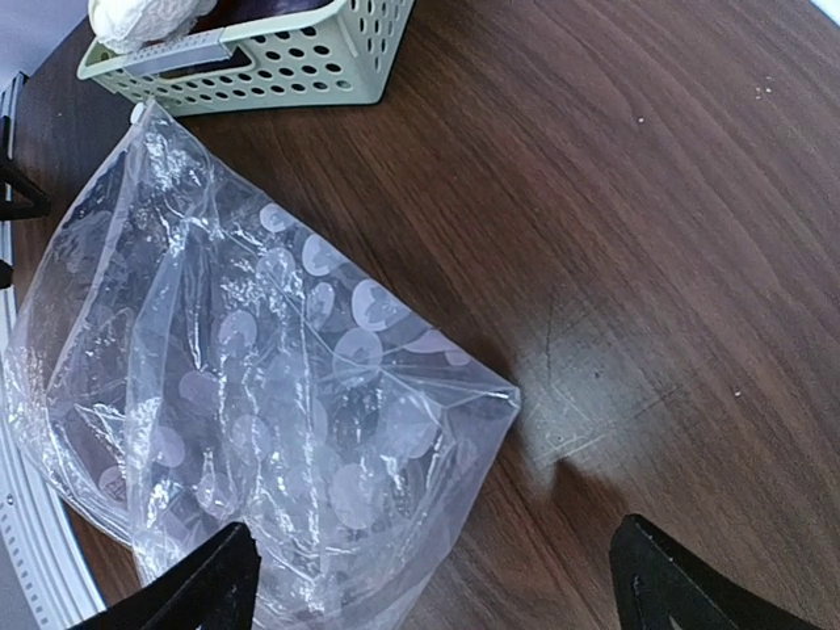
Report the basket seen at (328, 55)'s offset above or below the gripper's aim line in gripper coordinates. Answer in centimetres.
13 up

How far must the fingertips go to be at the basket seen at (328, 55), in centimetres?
21

